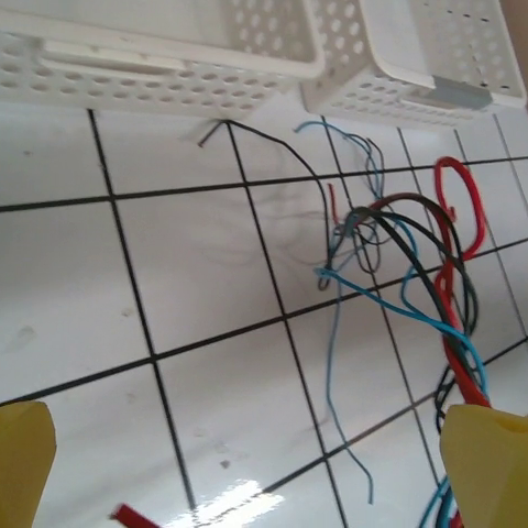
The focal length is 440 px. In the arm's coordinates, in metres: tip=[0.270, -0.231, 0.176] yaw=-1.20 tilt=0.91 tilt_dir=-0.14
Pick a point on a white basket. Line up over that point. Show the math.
White basket: at (430, 81)
Where the gripper would land: (81, 409)
Offset right in the picture ≈ 0.205 m
Offset up in the picture ≈ 0.230 m
Picture right, in the arm's axes = (cos(yaw), sin(yaw)) = (cos(-1.20), sin(-1.20)) = (0.362, -0.932)
Picture up, in the arm's axes = (-sin(yaw), cos(yaw)) = (0.932, 0.362)
Move = offset right × picture right + offset up × picture up = 0.205 × (0.362, -0.932) + 0.230 × (0.932, 0.362) = (0.289, -0.108) m
Target = tip + move = (0.270, -0.231) + (0.289, -0.108) = (0.559, -0.339) m
Length of the move = √(0.289² + (-0.108)²) = 0.309 m
Lined up before moving (within 0.02 m)? 0.309 ≥ 0.02, so no
